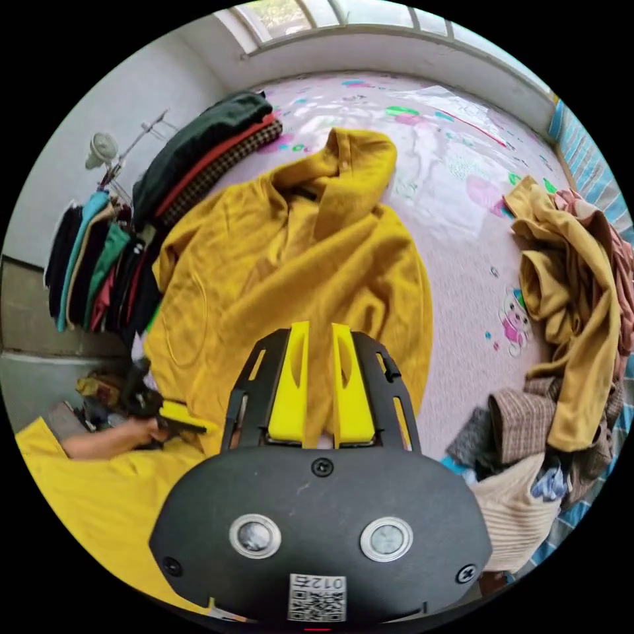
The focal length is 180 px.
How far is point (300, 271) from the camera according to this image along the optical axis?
1.114 ft

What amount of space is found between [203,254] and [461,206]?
68.2 centimetres

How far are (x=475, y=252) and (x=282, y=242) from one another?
0.431 meters

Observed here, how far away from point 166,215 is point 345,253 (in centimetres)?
70.7

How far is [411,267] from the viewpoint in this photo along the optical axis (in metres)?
0.293

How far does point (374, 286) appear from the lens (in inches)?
12.28

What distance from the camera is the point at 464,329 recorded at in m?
0.292

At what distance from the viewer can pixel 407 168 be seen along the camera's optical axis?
0.359m

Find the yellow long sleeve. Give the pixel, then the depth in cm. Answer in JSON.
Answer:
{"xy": [290, 264], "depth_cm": 34.3}

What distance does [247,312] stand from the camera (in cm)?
36.4

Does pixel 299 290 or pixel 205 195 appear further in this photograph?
pixel 205 195

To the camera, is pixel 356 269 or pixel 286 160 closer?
pixel 356 269

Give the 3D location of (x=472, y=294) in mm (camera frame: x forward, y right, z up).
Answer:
(294, 316, 56)

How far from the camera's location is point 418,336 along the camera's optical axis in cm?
29.0

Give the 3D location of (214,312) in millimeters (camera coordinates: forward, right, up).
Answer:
(409, -251, 22)

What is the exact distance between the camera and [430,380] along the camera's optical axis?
11.74 inches

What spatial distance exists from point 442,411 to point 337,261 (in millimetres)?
353
